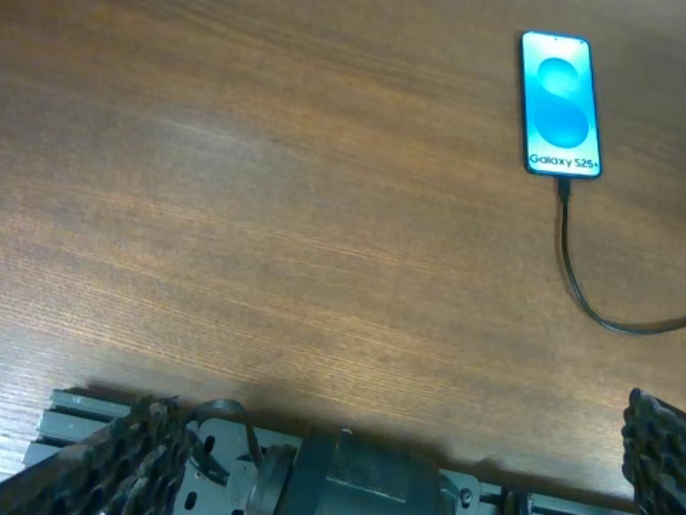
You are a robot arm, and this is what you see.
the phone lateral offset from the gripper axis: right 14.6 cm
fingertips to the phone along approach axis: 40.8 cm
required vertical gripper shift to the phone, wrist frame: up 1.1 cm
